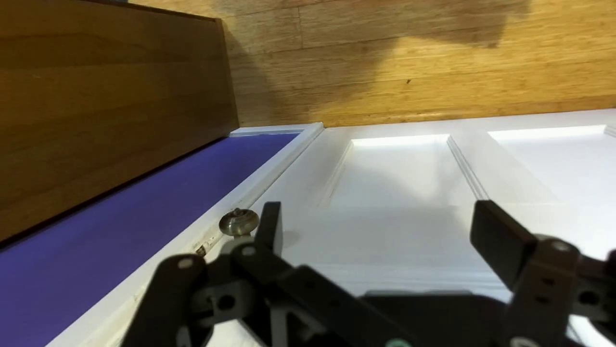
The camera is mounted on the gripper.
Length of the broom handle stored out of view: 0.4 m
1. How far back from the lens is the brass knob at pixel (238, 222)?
about 46.7 cm
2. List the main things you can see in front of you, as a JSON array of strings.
["white panelled door", "metal knob", "wooden floor", "purple surface", "brown wooden panel", "black gripper"]
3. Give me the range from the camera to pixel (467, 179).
about 68.7 cm
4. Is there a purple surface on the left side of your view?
Yes, there is a purple surface on the left.
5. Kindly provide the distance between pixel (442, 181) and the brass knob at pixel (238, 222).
about 43.0 cm
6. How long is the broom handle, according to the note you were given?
0.4 m
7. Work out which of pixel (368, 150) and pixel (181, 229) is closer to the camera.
pixel (181, 229)
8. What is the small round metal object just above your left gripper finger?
It is a door knob.
